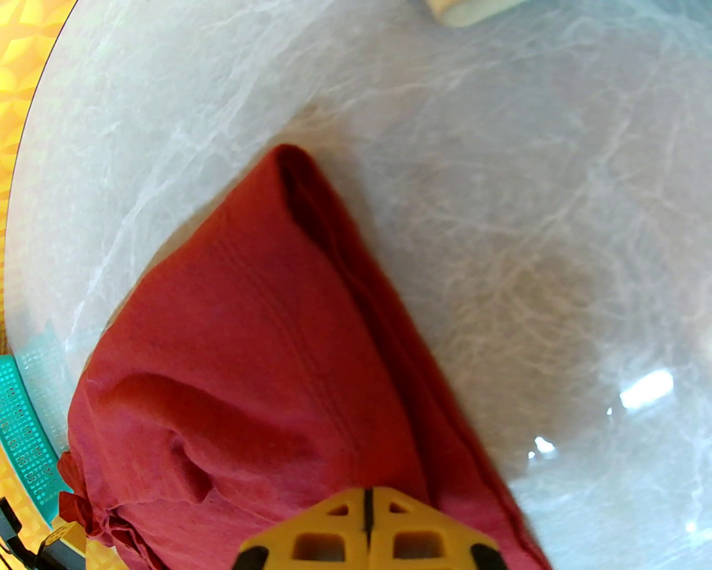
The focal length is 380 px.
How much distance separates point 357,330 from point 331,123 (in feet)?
0.162

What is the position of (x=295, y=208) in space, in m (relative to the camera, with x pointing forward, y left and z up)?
(0.085, 0.015, 0.022)

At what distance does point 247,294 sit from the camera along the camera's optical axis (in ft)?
0.306

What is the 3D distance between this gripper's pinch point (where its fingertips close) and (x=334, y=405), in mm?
25

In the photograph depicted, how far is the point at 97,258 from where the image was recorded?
144 mm

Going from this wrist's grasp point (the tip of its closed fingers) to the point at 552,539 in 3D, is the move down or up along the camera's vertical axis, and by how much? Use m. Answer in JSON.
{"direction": "down", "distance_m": 0.022}

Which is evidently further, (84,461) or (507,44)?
(84,461)

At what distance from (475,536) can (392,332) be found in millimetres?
50

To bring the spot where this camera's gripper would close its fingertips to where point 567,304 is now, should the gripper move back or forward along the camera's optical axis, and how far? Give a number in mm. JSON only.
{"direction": "back", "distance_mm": 21}

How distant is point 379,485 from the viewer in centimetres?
8.9

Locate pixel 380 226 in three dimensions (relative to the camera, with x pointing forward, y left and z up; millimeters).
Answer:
(82, -5, 17)

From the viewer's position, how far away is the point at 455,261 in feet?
0.254

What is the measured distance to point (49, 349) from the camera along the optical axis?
231mm

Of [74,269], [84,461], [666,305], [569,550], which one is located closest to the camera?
[666,305]

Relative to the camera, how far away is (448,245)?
77 millimetres

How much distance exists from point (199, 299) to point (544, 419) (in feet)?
0.322

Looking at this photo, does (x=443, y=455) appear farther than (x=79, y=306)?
No

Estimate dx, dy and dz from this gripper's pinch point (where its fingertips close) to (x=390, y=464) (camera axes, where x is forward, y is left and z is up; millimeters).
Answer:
(-2, -6, 8)

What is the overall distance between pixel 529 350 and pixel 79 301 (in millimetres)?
217

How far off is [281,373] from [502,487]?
0.219 ft

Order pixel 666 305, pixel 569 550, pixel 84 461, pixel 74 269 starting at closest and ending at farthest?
1. pixel 666 305
2. pixel 569 550
3. pixel 74 269
4. pixel 84 461

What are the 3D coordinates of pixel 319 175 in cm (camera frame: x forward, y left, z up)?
(8.4, 0.9, 3.0)

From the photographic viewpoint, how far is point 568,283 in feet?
0.223

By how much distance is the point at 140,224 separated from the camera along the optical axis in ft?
0.395

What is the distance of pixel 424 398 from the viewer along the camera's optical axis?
85mm

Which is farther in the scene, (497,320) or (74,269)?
(74,269)
